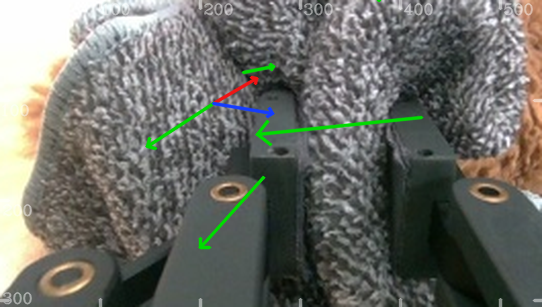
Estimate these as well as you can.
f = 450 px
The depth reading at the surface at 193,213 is 7.3 centimetres.
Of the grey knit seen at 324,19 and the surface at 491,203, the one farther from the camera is the grey knit seen at 324,19.
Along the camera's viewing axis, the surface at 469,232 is 6.7 centimetres out.
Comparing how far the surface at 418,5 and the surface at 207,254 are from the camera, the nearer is the surface at 207,254.
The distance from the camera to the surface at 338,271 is 8.9 centimetres.
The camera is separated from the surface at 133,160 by 10.2 centimetres.
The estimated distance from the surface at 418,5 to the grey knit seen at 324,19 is 2.0 centimetres.
